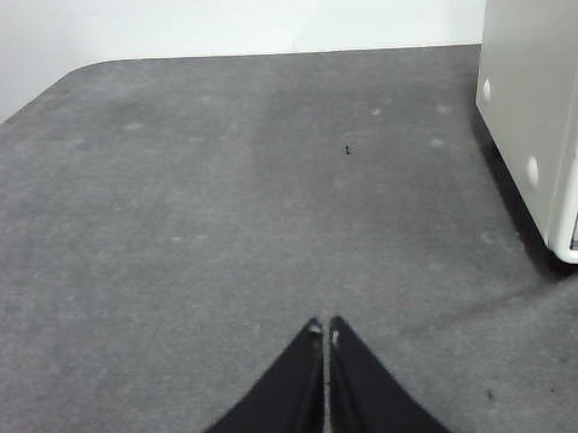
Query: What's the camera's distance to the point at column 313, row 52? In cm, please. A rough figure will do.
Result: 68 cm
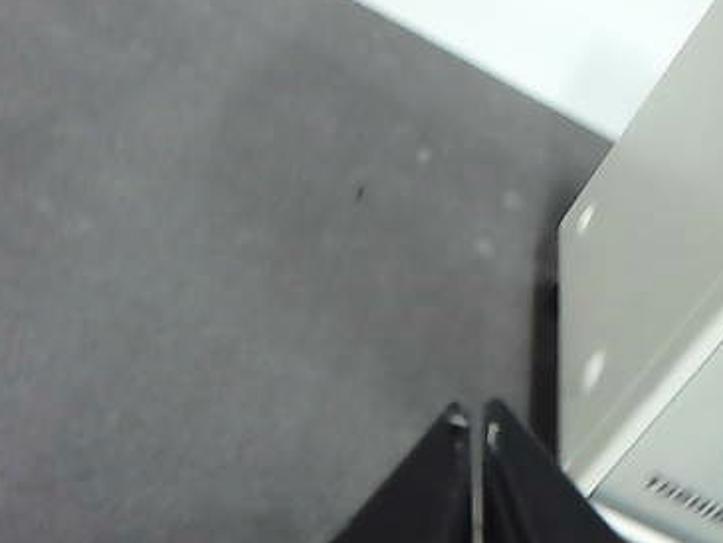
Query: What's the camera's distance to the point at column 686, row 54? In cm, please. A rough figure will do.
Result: 41 cm
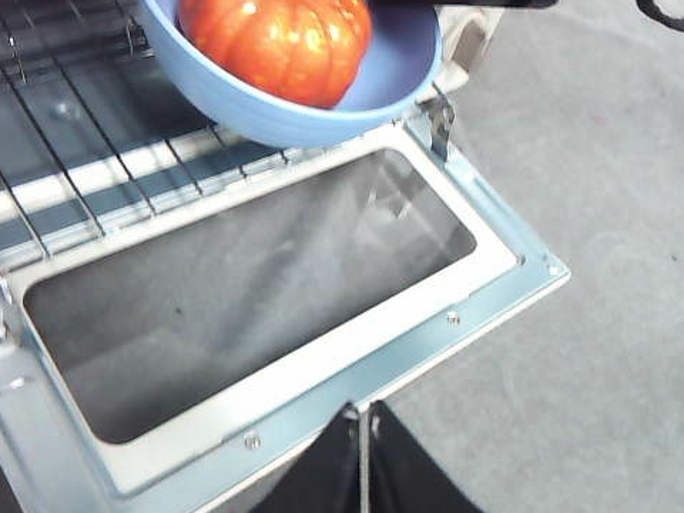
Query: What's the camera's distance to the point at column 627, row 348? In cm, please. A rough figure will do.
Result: 40 cm
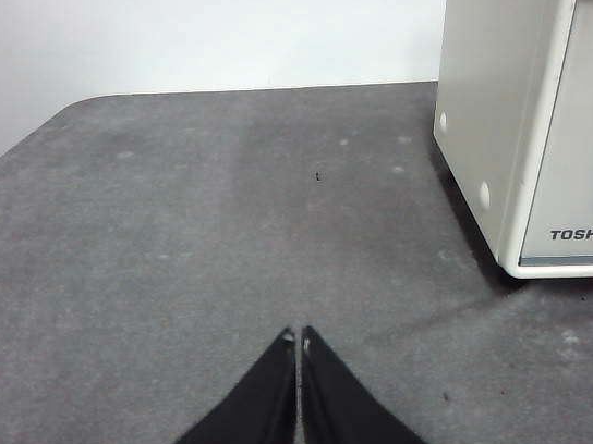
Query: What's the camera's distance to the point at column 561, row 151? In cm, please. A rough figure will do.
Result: 24 cm
